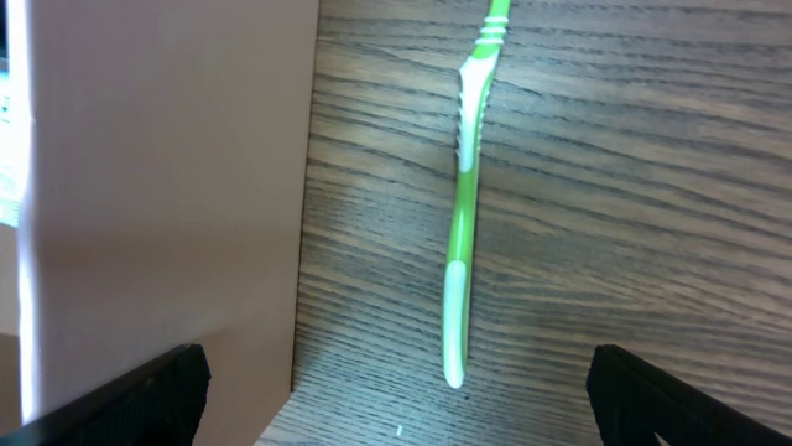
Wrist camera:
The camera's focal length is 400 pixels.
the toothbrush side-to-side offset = right 2.8 cm
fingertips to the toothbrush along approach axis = 6.9 cm
